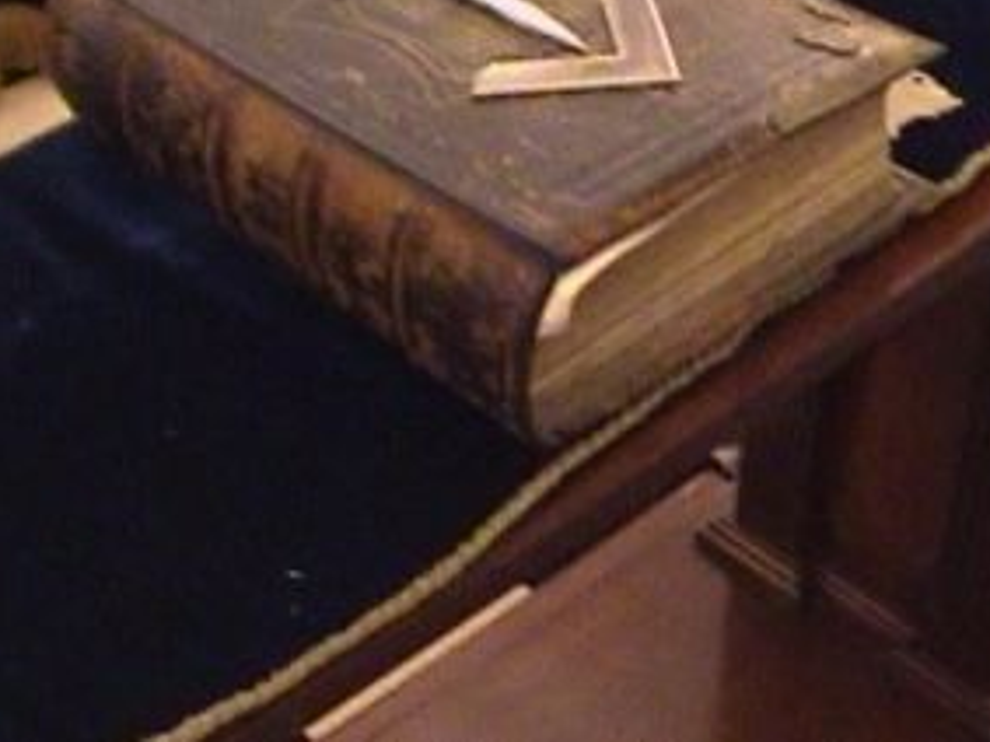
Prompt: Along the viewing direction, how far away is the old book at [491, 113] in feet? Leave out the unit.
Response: 5.9

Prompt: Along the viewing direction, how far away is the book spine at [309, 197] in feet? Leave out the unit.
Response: 5.9

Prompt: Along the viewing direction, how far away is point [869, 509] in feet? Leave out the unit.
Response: 8.1

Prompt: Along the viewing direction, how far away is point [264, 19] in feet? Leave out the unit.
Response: 6.1

